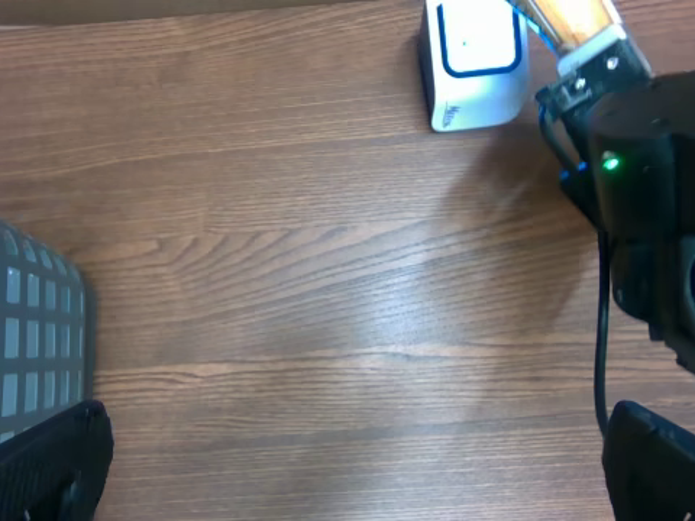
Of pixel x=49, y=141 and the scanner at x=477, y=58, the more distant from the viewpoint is pixel x=49, y=141.
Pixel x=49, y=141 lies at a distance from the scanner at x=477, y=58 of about 44.1 centimetres.
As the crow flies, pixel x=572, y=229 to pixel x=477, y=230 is 9.5 centimetres.
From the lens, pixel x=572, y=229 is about 46.5 centimetres away.
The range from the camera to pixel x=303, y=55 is 51.0 centimetres.
